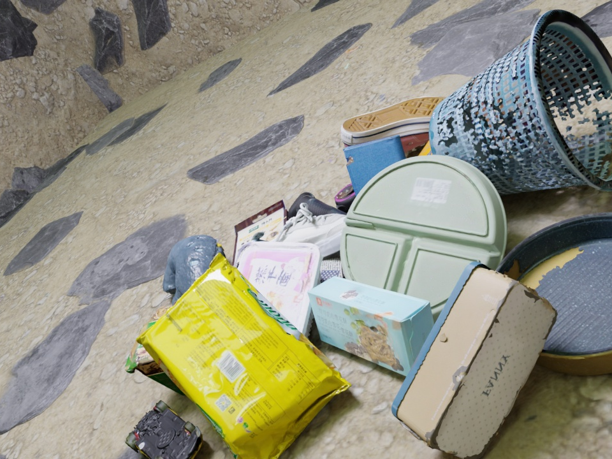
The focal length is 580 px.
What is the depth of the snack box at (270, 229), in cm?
104.5
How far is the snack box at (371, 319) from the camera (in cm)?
70.1
